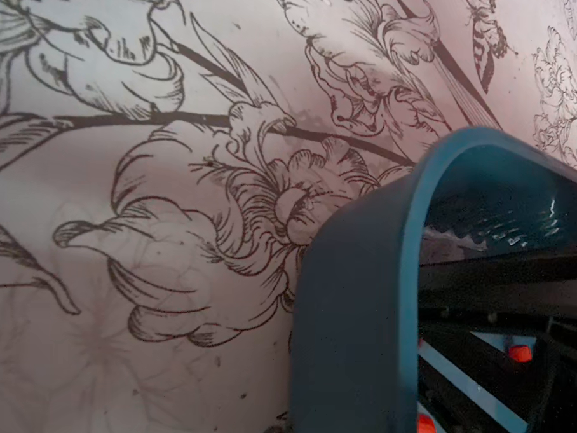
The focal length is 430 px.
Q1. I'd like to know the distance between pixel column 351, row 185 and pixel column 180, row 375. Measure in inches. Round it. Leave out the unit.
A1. 4

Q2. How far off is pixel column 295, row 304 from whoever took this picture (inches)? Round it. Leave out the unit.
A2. 6

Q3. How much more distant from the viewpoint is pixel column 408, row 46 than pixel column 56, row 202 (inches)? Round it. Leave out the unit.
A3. 4

